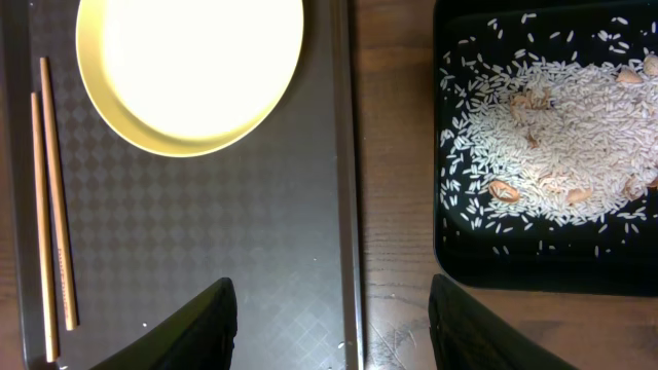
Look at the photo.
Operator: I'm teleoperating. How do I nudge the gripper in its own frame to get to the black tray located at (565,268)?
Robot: right: 15.8 cm, then down: 7.0 cm, then forward: 10.4 cm
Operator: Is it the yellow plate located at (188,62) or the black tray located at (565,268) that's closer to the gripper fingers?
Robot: black tray
